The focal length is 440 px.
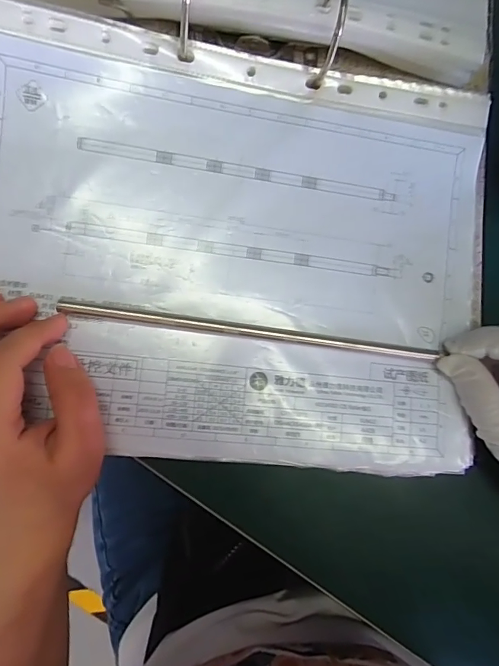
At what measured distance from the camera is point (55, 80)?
240 mm

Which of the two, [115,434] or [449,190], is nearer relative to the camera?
[115,434]

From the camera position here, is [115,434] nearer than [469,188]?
Yes

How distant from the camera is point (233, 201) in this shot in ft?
0.84

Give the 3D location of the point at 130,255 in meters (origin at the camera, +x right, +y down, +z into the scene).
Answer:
(-0.067, -0.044, 0.249)

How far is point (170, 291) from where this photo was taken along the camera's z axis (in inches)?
9.91

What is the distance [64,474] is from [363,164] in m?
0.24

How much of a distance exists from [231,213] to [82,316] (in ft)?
0.34

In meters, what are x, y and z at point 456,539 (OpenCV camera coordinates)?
(0.186, 0.185, 0.394)

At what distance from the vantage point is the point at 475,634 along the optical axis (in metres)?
0.39

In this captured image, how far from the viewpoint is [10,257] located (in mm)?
237

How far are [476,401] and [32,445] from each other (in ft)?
0.80

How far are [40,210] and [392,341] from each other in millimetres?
219

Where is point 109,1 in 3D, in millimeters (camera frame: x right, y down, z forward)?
(-80, -189, 249)

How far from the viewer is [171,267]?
0.25 metres

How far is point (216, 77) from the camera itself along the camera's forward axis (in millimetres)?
254

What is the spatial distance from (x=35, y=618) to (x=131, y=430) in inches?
4.56

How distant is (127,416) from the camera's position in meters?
0.24

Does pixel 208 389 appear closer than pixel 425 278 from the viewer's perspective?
Yes

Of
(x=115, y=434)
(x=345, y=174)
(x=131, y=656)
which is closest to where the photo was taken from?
(x=115, y=434)

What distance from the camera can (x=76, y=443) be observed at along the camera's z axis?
0.21 metres

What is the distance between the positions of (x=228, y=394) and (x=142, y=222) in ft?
0.36

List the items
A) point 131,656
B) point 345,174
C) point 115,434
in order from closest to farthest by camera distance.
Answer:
point 115,434 < point 345,174 < point 131,656
